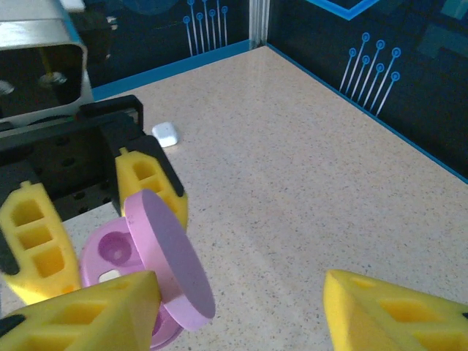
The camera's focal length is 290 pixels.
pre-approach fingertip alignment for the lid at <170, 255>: 25mm left / 1mm up.
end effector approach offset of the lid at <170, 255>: 13mm.
